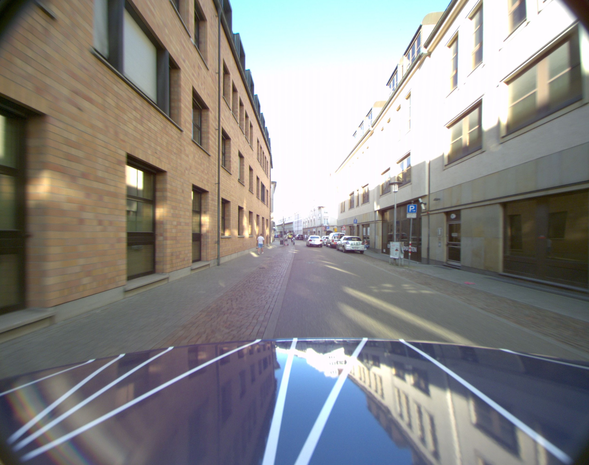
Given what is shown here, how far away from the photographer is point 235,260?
13.0 meters

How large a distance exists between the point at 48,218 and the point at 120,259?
1.60 m

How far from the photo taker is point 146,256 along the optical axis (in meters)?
6.31

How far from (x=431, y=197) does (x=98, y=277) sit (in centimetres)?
1403

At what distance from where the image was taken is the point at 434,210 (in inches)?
447

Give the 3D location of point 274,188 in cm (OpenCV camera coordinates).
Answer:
(-490, -1073, 4826)

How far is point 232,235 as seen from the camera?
1268cm

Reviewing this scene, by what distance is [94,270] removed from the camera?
164 inches

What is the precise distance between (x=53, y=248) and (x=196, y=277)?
4735 mm

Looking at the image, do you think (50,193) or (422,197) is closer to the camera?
(50,193)

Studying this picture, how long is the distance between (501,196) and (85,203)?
1191cm

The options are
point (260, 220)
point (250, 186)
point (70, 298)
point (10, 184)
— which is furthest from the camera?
point (260, 220)

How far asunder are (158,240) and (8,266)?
3.12 meters

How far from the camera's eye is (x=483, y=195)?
8.13 meters

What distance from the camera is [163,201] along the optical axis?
6.29m

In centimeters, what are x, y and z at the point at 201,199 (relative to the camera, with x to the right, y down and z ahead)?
(-423, -159, 926)

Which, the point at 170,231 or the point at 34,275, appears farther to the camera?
the point at 170,231

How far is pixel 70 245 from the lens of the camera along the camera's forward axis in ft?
12.2

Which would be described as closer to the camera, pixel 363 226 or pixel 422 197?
pixel 422 197

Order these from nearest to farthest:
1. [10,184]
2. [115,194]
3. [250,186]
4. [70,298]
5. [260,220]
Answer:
1. [10,184]
2. [70,298]
3. [115,194]
4. [250,186]
5. [260,220]

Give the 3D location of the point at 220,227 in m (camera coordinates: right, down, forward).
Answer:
(-3.89, -0.38, 10.64)

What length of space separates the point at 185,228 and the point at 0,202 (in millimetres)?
4256

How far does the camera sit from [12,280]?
127 inches
